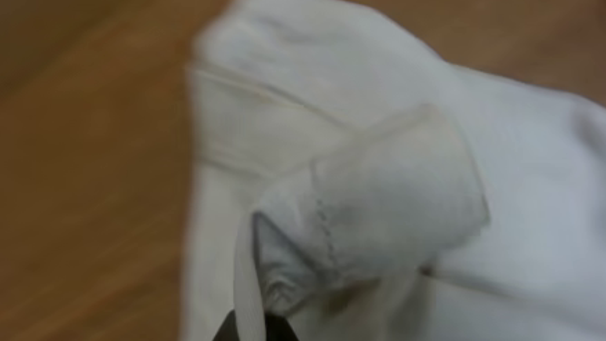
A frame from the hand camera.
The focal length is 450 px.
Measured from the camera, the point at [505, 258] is 0.155 metres away.
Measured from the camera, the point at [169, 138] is 0.217 metres away.
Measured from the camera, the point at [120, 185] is 0.214 metres away.
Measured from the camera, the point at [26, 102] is 0.255 metres away.
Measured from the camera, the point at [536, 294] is 0.149 metres away.
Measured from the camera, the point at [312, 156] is 0.191 metres away.
